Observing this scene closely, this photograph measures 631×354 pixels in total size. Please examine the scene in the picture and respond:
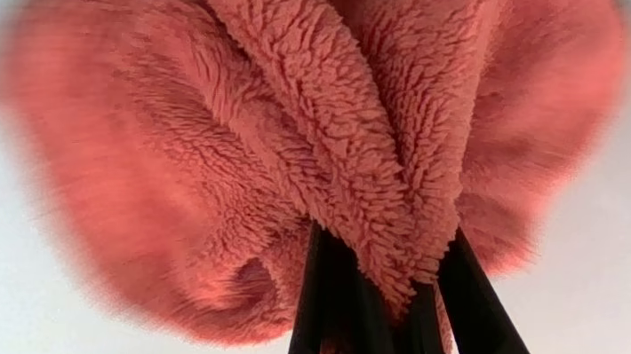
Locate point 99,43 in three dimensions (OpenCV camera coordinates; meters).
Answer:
(-0.052, -0.032, 0.142)

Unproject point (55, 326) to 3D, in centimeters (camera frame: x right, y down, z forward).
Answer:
(-8.4, 4.9, 18.7)

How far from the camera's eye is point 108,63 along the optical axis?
0.14 m

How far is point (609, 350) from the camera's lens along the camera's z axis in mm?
214

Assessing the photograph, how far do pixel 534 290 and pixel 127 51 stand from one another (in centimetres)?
16.2

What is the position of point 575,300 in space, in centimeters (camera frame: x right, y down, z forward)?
(9.9, 4.7, 21.2)

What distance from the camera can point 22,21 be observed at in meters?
0.15

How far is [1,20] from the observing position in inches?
6.07

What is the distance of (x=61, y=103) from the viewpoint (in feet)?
0.49

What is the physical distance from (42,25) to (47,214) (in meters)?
0.06

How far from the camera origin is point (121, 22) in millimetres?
139

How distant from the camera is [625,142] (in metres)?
0.18

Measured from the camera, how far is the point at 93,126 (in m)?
0.15

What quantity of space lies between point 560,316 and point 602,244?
33mm

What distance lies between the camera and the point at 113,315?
18.9 cm
